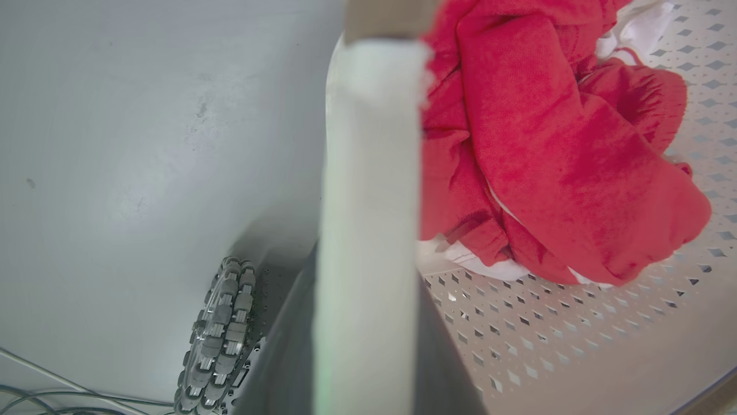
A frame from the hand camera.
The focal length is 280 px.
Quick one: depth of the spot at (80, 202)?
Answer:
38.0 cm
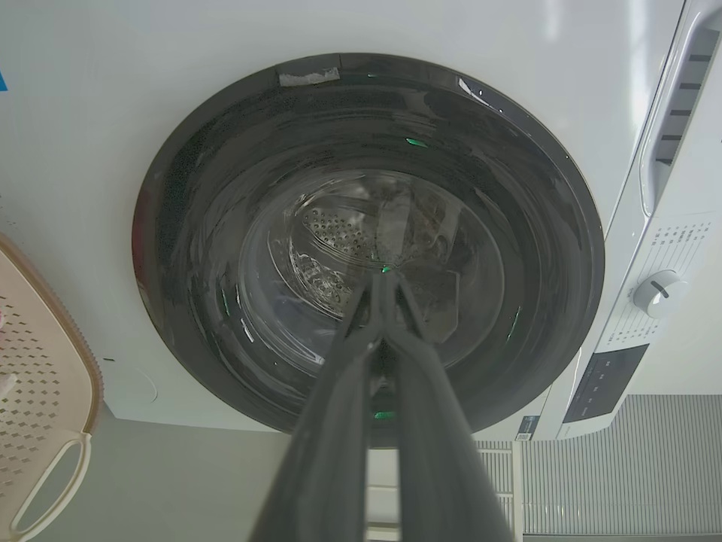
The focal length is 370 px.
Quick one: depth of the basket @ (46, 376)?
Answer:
46.5 cm
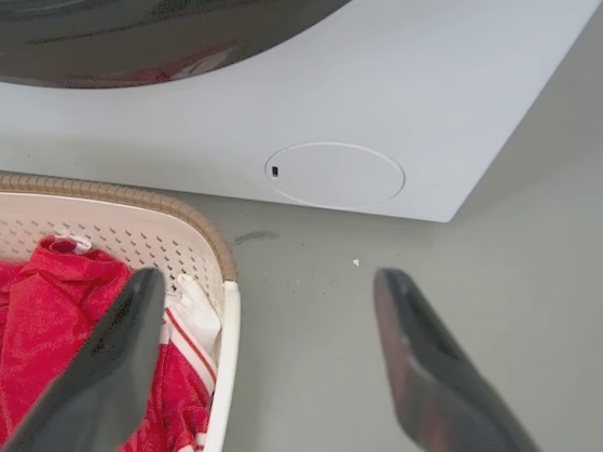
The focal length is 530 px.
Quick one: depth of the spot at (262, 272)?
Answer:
50.3 cm
